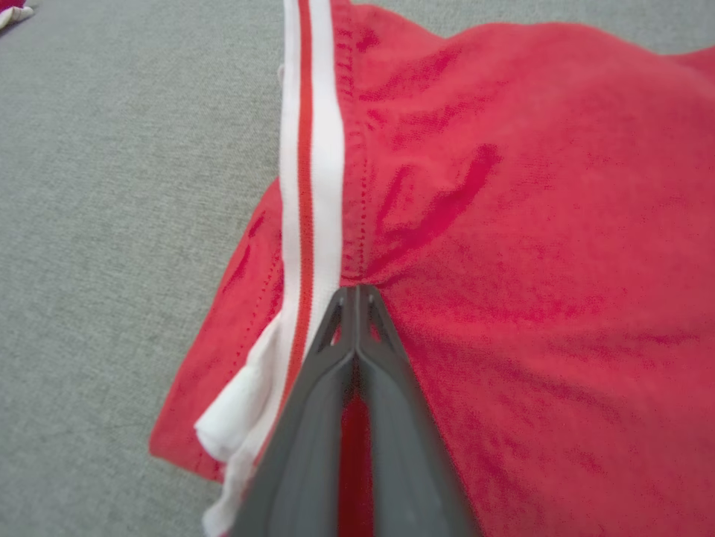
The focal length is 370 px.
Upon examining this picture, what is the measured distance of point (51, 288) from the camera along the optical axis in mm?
133

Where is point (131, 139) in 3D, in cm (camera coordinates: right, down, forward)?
(-10.5, -6.0, 16.4)

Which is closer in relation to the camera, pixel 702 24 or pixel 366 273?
pixel 366 273

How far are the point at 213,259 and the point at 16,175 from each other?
0.135m

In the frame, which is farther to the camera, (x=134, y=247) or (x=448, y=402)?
(x=134, y=247)

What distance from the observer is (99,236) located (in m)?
0.140

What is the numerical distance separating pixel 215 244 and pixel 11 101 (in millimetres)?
208

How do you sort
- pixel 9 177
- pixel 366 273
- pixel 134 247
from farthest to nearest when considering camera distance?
pixel 9 177 → pixel 134 247 → pixel 366 273

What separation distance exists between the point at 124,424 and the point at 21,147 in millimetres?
172

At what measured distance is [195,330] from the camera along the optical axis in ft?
0.375

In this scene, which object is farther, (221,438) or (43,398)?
(43,398)

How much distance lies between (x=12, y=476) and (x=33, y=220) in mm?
104

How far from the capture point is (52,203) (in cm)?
15.4

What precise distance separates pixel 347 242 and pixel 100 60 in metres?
0.224

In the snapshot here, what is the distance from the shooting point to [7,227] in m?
0.153

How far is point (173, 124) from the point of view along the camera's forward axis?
164 mm

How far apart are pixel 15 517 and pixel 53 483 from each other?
17mm

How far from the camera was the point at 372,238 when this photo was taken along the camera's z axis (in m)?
0.104

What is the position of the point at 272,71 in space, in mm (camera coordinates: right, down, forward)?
(-40, -94, 172)

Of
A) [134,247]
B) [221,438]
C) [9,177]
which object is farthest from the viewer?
[9,177]

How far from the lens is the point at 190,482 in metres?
0.097

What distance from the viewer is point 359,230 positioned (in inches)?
4.08

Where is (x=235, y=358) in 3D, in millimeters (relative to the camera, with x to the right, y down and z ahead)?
(-34, 25, 102)
